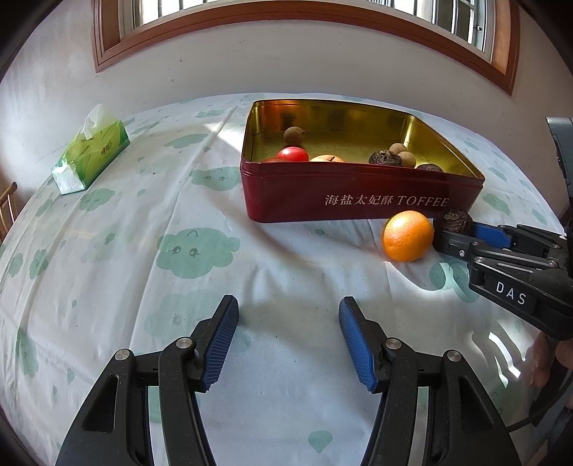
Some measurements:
Input: What distance is point (x=150, y=219) from the camera at?
A. 10.0 cm
B. 17.3 cm
Output: B. 17.3 cm
Input: Say the depth of point (x=210, y=90).
A. 31.2 cm
B. 89.1 cm
C. 52.7 cm
Output: C. 52.7 cm
Input: In this picture, how far from the camera is point (x=347, y=176)?
A. 14.3 cm
B. 21.3 cm
C. 9.6 cm
D. 31.7 cm
Output: A. 14.3 cm
Input: Compute the depth of point (x=229, y=177) in camera coordinates.
A. 21.1 cm
B. 83.3 cm
C. 41.9 cm
Output: A. 21.1 cm
